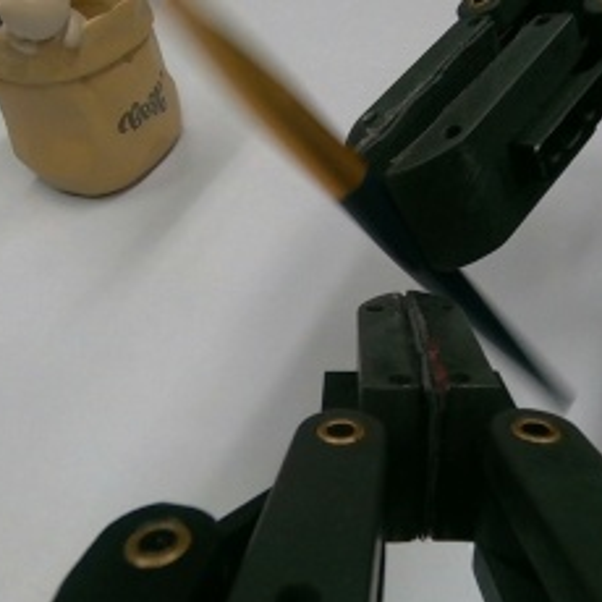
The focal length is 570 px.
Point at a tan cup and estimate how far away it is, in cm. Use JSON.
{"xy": [85, 85], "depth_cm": 24.1}
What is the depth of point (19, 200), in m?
0.287
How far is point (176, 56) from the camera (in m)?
0.366
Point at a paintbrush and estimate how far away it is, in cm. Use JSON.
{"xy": [331, 160], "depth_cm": 8.9}
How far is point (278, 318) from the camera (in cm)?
23.7
